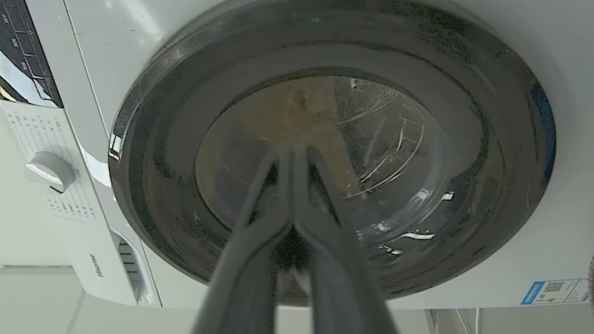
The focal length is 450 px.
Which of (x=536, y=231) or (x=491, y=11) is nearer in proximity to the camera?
(x=491, y=11)

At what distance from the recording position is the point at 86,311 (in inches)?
56.46

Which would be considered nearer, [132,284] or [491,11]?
[491,11]

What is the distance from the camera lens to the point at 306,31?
1.223 ft

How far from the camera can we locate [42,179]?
53.7 cm

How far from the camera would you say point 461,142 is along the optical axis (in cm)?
48.6

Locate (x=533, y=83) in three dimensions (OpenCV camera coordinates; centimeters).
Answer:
(21.8, -7.8, 41.3)

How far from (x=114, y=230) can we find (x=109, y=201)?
0.182 ft

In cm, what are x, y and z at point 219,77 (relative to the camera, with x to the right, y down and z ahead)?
(-7.4, -8.4, 41.3)

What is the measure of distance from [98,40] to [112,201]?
0.231 metres

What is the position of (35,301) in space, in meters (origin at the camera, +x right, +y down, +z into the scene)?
(-0.853, 0.438, 1.458)

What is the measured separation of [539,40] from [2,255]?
1697 mm

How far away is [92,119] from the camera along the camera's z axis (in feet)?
1.607

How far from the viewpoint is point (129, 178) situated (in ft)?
1.587

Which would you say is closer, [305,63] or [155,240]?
[305,63]

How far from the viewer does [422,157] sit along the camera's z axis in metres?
0.569

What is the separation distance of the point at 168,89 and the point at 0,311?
56.05 inches

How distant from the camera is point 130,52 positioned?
431mm

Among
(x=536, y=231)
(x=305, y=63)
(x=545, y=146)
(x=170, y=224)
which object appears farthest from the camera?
(x=536, y=231)

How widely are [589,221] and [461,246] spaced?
19.2cm

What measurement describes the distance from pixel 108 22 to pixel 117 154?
0.436 feet

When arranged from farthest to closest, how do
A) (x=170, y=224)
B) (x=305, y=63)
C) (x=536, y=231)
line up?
(x=536, y=231)
(x=170, y=224)
(x=305, y=63)

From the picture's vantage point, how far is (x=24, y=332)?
1.381 metres
